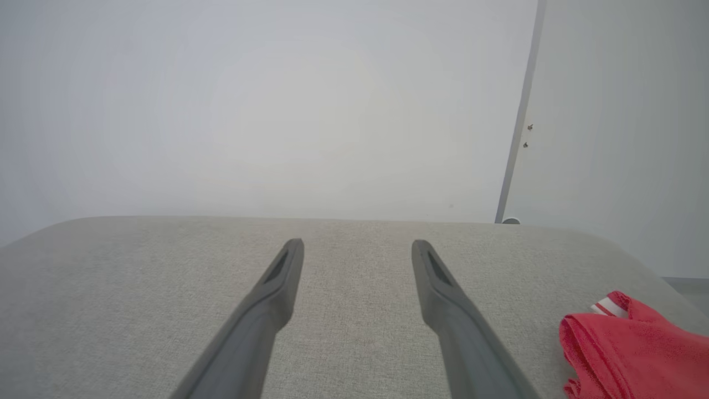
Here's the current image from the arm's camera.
**Question:** Report the depth value at pixel <56, 250>.
**Answer:** About 17.1 inches.

**Question:** how far away is the bright red soft fabric garment at pixel <631, 343> from the camera in this shot
**Answer:** The bright red soft fabric garment at pixel <631, 343> sits about 7.4 inches away.

**Question:** Say the depth of pixel <394, 228>.
**Answer:** 17.1 inches, roughly.

**Question:** Let me check the distance from pixel <267, 70> to the bright red soft fabric garment at pixel <631, 343>.
**Answer:** They're about 25.5 inches apart.

**Question:** Is it the case that pixel <374, 292> lies farther from the camera than pixel <439, 241>? Return a boolean.
**Answer:** False

**Question:** Pixel <219, 188> or pixel <533, 122>: which one is farther away from the camera?
**Answer:** I'd go with pixel <219, 188>.

**Question:** is the camera less than 30 inches away from pixel <267, 70>
Return a boolean.
**Answer:** True

**Question:** How far is pixel <219, 188> from pixel <394, 228>?
**Answer:** Just about 19.0 inches.

